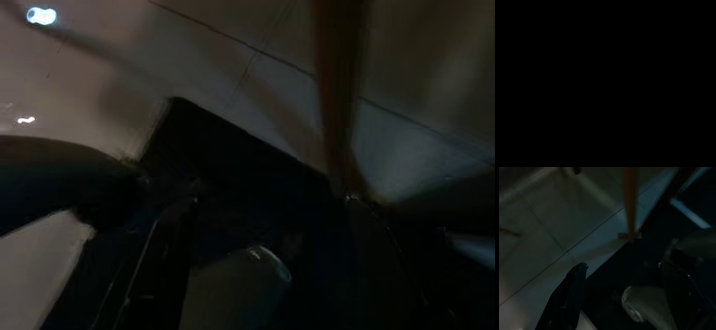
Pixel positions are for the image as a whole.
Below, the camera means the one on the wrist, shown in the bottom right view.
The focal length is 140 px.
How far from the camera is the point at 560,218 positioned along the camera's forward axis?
2.859 ft

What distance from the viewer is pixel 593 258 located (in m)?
0.82

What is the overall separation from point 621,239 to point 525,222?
1.943ft

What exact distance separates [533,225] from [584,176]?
1.600ft

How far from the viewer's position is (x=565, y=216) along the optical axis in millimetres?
875

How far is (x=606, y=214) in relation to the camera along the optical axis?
0.91 meters

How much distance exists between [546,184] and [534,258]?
50.0cm

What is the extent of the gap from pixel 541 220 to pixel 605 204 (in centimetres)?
41.9

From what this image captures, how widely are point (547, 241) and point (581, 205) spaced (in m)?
0.31

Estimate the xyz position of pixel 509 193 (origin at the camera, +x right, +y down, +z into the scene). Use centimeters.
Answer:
(-60.8, -34.1, 85.1)

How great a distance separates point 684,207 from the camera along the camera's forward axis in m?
0.97

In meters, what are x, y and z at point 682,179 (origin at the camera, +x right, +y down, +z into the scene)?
(0.249, -0.230, 0.463)

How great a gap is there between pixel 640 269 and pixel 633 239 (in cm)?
18.0

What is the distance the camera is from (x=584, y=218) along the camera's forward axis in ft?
2.92

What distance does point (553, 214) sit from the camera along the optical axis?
0.87 metres

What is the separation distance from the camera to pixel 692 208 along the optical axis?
0.95 m

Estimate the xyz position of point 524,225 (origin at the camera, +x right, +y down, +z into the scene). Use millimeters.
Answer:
(-514, -135, 837)

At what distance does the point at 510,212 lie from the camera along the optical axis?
84.6 centimetres
